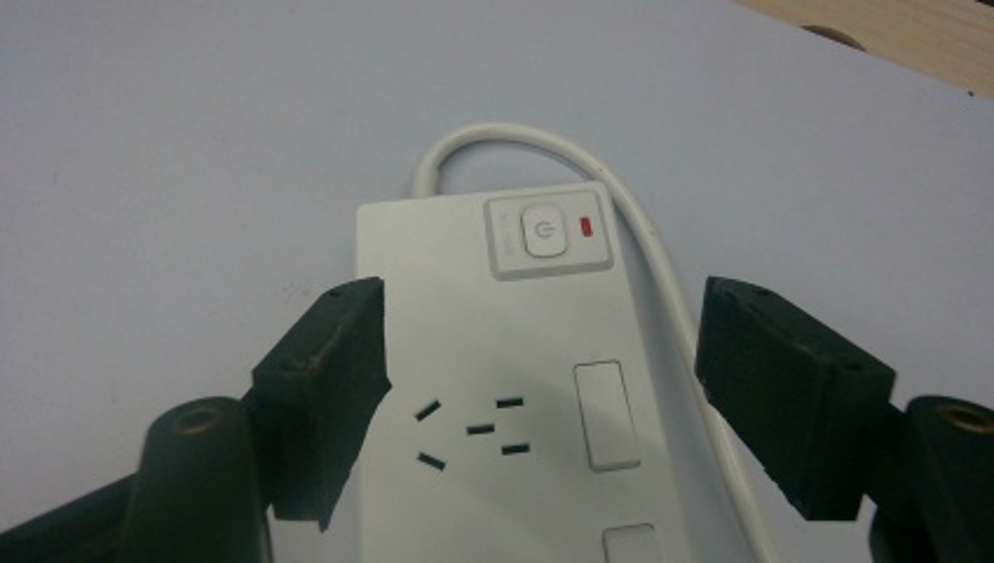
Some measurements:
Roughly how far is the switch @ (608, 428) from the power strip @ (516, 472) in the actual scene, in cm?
2.8
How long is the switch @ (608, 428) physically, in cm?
2.8
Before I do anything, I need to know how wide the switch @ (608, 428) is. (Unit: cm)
1.3
